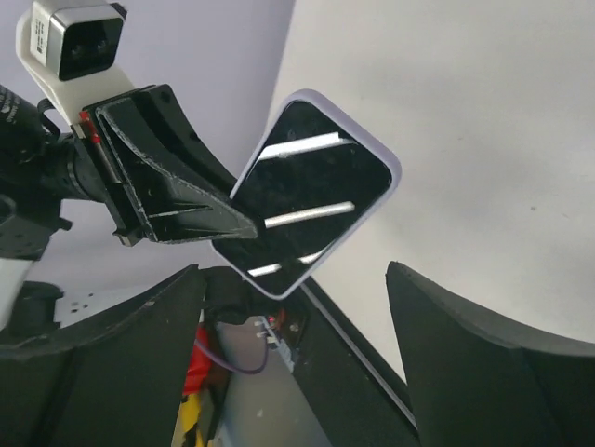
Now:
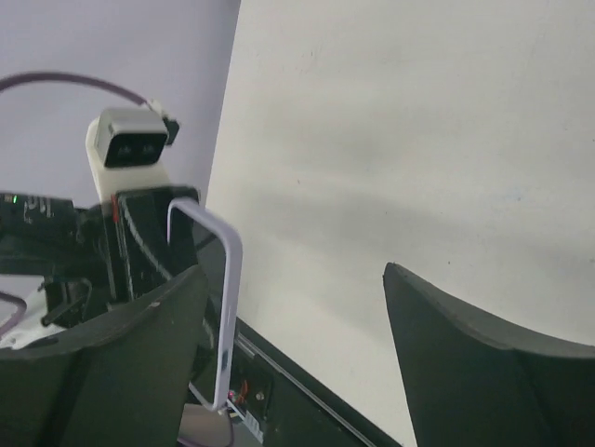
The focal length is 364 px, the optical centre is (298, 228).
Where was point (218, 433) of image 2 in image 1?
[255, 354]
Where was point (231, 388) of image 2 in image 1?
[270, 314]
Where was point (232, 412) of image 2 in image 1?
[269, 336]
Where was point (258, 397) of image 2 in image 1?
[293, 328]
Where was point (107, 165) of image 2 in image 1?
moved
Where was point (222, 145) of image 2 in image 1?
[290, 57]
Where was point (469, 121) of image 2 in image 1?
out of view
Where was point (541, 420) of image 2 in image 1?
on the gripper
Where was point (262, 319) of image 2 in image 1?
hidden
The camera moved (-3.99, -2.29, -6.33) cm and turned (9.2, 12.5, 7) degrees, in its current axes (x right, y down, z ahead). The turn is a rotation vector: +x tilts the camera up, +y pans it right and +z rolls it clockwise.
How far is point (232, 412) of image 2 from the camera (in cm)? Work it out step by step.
Same point in image 1: (269, 336)
Lens distortion: small
With the camera's turn undone = (269, 336) rotated by (-9.2, -12.5, -7) degrees = (201, 418)
Shift in x = 201 - 232 = -31 px
Pixels from centre = 201 - 298 = -97 px
Depth = (focal length · move right - pixels from centre · move ahead) / shift = (364 · (-3.99) - (-97) · (-6.33)) / (-31) = (-1452.36 - 614.01) / (-31) = -2066.37 / (-31) = 66.7 cm
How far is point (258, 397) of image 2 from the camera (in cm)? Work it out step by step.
Same point in image 1: (293, 328)
Lens distortion: small
With the camera's turn undone = (293, 328) rotated by (-9.2, -12.5, -7) degrees = (227, 403)
Shift in x = 227 - 258 = -31 px
Pixels from centre = 227 - 298 = -71 px
Depth = (focal length · move right - pixels from centre · move ahead) / shift = (364 · (-3.99) - (-71) · (-6.33)) / (-31) = (-1452.36 - 449.43) / (-31) = -1901.79 / (-31) = 61.3 cm
